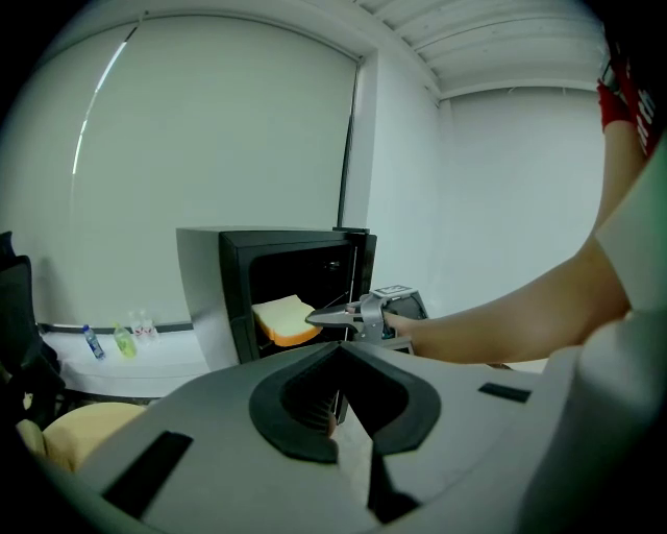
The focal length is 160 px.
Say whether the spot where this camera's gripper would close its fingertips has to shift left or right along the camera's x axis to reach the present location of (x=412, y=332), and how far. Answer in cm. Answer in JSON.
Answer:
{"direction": "right", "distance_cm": 8.3}

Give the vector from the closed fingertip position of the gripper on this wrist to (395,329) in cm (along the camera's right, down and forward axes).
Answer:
(7.0, 3.0, 7.8)

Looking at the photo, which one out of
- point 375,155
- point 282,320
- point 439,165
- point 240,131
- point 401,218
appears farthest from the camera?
point 439,165

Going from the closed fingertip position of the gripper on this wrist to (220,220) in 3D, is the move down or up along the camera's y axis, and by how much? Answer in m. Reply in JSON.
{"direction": "up", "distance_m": 0.282}

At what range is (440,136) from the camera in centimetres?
118.7

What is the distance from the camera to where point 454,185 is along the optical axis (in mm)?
1246

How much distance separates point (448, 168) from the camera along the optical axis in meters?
1.253

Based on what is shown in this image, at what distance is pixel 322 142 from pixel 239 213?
0.689m

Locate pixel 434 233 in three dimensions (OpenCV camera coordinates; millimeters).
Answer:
(988, -317, 1413)

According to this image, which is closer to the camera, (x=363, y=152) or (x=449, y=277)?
(x=363, y=152)

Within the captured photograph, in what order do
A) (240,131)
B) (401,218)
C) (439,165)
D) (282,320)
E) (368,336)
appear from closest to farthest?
(368,336) → (282,320) → (240,131) → (401,218) → (439,165)

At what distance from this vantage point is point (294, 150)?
31.41 inches

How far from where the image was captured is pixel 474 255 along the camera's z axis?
119.0cm

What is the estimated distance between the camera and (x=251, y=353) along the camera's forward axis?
20.2 cm

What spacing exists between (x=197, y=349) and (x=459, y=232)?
2195 millimetres

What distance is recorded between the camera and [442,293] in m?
1.463

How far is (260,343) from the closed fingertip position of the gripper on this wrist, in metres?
0.185

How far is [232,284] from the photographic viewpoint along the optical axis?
6.62 inches

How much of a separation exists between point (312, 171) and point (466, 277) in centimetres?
162.2

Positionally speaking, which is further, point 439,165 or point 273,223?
point 439,165

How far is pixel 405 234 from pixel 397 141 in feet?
2.290

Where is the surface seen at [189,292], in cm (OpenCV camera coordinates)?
(-35.5, 6.8, 29.9)

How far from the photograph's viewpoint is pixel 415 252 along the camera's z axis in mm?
1298

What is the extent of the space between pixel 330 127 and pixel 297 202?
1.920ft

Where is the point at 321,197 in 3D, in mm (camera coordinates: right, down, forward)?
(-91, -443, 991)

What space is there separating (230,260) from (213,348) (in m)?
0.264

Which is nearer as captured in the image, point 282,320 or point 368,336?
point 368,336
